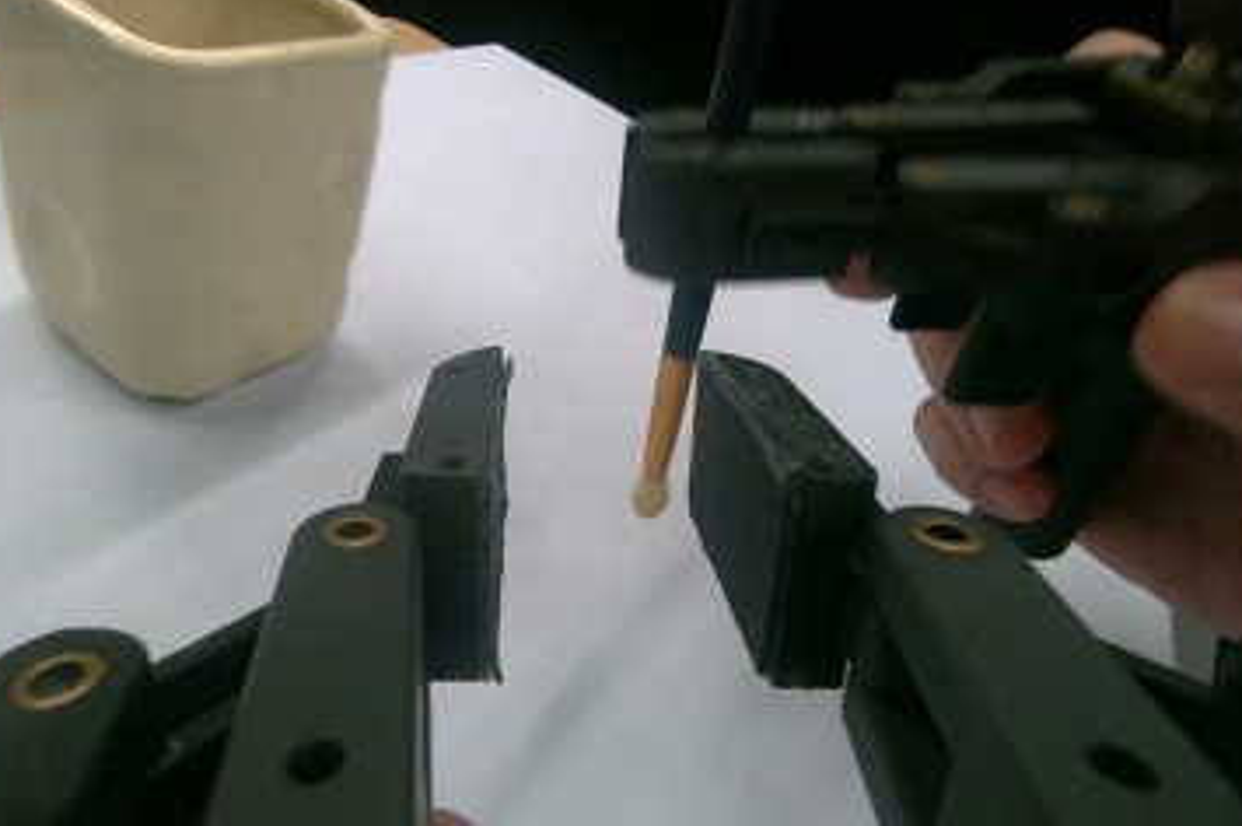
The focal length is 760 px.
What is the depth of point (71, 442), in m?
0.21
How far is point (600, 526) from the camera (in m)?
0.25
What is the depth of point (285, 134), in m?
0.19
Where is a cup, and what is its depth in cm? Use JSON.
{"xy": [187, 96], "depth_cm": 16.4}
